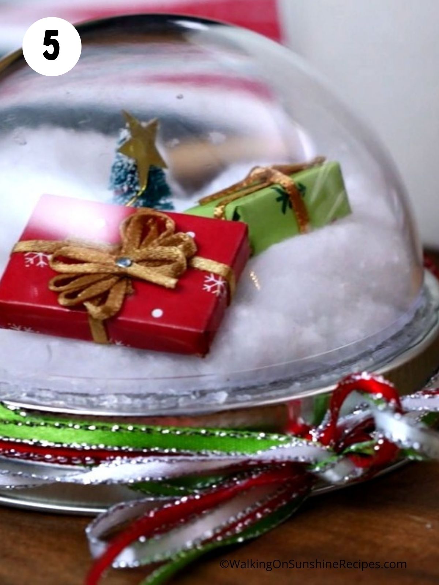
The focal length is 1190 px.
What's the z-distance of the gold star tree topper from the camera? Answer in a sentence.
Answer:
The distance from the camera to the gold star tree topper comes out to 0.220 m.
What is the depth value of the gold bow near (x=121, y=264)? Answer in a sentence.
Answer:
The z-distance from the camera to the gold bow near (x=121, y=264) is 0.202 m.
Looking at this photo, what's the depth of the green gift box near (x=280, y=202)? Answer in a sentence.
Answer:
Along the camera's viewing axis, the green gift box near (x=280, y=202) is 0.216 m out.
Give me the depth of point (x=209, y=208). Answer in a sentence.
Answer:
The camera is separated from point (x=209, y=208) by 0.214 m.
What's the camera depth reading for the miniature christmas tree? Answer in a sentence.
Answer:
The miniature christmas tree sits 0.219 m from the camera.
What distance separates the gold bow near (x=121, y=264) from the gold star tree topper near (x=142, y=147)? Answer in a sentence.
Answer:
The gold bow near (x=121, y=264) and the gold star tree topper near (x=142, y=147) are 0.029 m apart.
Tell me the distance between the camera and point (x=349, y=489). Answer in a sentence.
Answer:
In this image, the depth of point (x=349, y=489) is roughly 0.209 m.
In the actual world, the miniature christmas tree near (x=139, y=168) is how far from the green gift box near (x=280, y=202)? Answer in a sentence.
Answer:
The distance of the miniature christmas tree near (x=139, y=168) from the green gift box near (x=280, y=202) is about 0.027 m.
